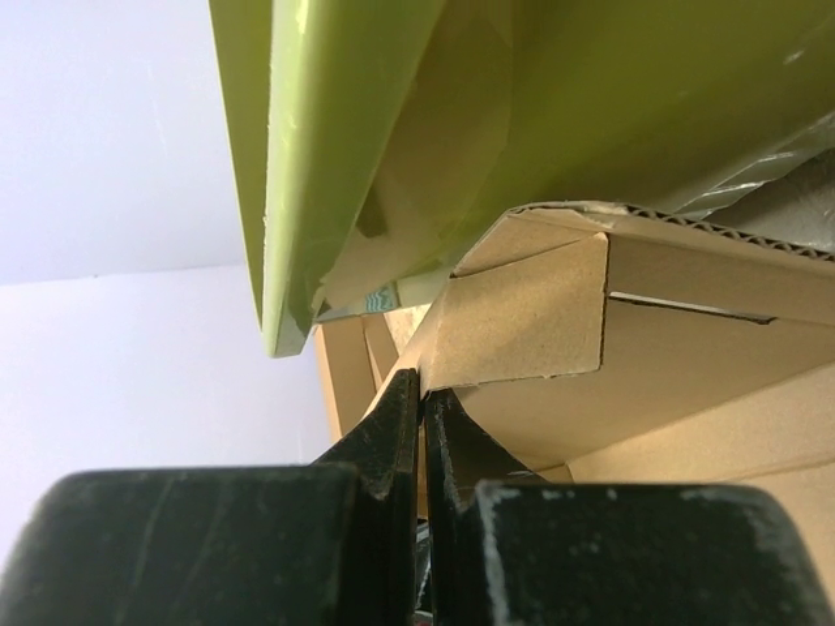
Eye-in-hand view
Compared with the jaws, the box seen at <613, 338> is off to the right.
